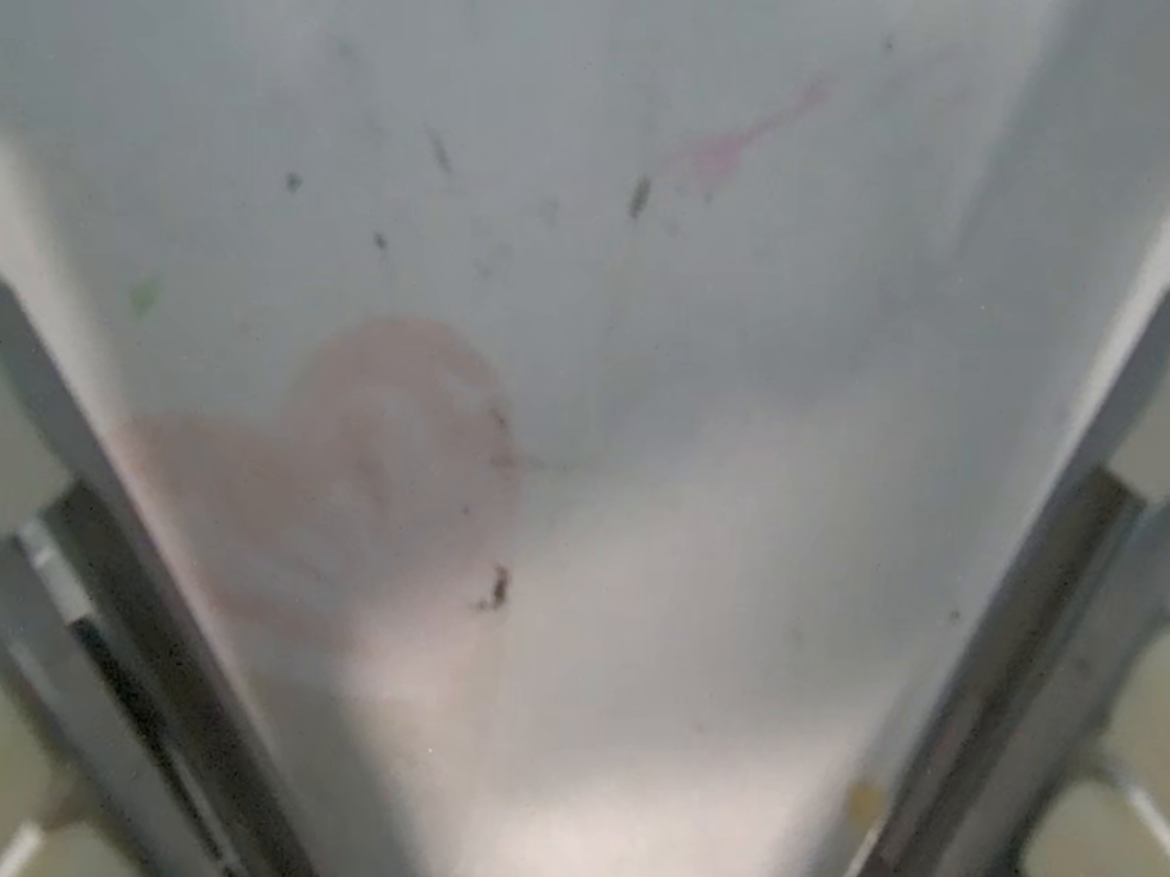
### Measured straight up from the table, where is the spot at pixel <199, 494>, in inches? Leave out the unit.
0.0

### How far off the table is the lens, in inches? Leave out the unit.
2.9

